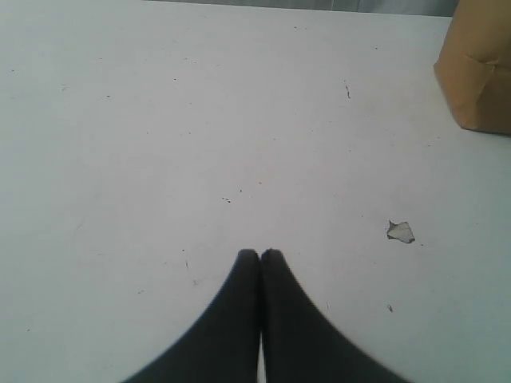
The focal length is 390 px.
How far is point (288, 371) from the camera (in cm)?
6.1
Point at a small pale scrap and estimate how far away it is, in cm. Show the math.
Location: (400, 231)
Endpoints: (389, 229), (412, 234)
Apparent span = sqrt((412 - 389)^2 + (234 - 229)^2) = 24 px
Real span: about 1.7 cm
Depth = focal length * real span / apparent span = 390 * 1.7 / 24 = 27.6 cm
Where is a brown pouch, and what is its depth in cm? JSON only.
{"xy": [473, 67], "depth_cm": 37.6}
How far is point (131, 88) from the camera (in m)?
0.443
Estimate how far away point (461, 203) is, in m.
0.329
